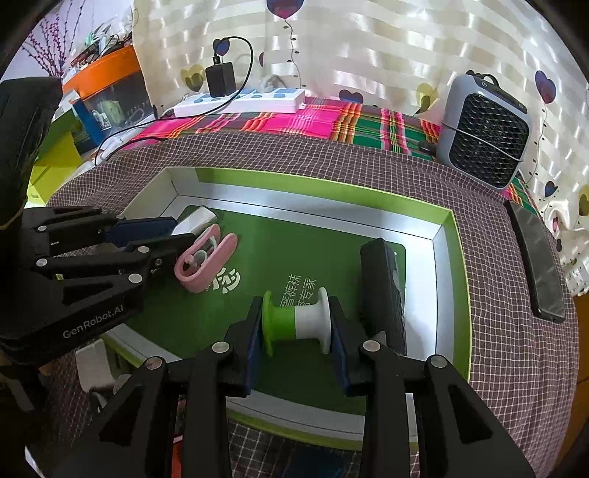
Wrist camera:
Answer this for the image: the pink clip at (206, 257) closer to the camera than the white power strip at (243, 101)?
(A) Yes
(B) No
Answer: (A)
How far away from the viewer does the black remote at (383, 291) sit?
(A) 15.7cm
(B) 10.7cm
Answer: (B)
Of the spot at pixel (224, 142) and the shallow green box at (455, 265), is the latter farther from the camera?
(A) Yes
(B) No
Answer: (B)
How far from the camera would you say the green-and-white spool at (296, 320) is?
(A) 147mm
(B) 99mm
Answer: (B)
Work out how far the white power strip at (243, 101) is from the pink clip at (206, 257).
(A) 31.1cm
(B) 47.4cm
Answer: (A)
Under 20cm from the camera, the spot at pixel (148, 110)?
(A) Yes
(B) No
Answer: (B)
